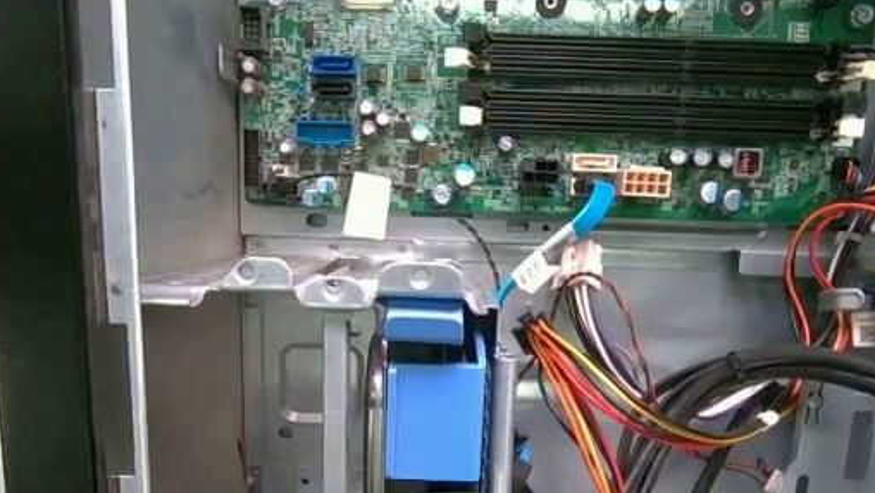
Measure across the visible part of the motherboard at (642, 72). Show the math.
Real size ≈ 24.0 cm
Edge pixels: (236, 62), (868, 79)
Size in pixels = sqrt((868 - 236)^2 + (79 - 62)^2) = 632 px
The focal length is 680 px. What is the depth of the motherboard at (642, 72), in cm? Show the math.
Distance = focal length * real size / size in pixels = 680 * 24.0 / 632 = 25.8 cm
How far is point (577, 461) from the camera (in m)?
0.313
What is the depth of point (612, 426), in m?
0.270
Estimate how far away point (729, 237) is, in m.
0.288
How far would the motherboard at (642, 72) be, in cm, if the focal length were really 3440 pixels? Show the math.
Distance = focal length * real size / size in pixels = 3440 * 24.0 / 632 = 130.6 cm
